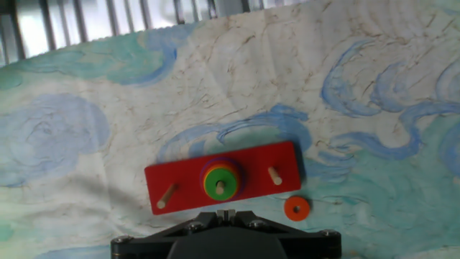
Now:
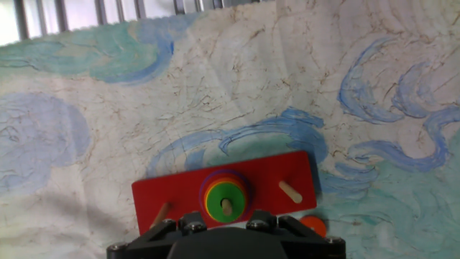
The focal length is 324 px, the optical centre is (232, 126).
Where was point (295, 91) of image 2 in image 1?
[282, 90]
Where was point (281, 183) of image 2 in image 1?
[270, 169]
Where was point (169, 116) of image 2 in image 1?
[174, 113]
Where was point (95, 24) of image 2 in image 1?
[110, 35]
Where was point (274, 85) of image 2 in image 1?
[264, 85]
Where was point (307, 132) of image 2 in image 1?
[293, 125]
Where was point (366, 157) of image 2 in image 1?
[346, 146]
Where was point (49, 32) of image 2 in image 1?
[72, 42]
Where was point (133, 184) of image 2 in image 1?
[145, 169]
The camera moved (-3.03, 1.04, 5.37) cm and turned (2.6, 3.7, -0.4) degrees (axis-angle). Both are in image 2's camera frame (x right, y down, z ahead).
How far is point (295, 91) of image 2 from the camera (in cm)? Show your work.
In image 1: (282, 90)
Lens distortion: small
With the camera's turn undone = (282, 90) rotated by (-2.6, -3.7, 0.4) degrees = (261, 105)
Parallax in x = 261 - 295 = -34 px
Pixels from centre = 261 - 232 = 29 px
Depth = (focal length * move right - pixels from centre * move ahead) / parallax = (324 * (-3.03) - 29 * 5.37) / (-34) = (-981.72 - 155.73) / (-34) = -1137.45 / (-34) = 33.5 cm
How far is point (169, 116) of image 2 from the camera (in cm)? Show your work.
In image 1: (174, 113)
Lens distortion: small
With the camera's turn undone = (174, 113) rotated by (-2.6, -3.7, 0.4) degrees = (152, 127)
Parallax in x = 152 - 169 = -17 px
Pixels from centre = 152 - 232 = -80 px
Depth = (focal length * move right - pixels from centre * move ahead) / parallax = (324 * (-3.03) - (-80) * 5.37) / (-17) = (-981.72 - (-429.6)) / (-17) = -552.12 / (-17) = 32.5 cm
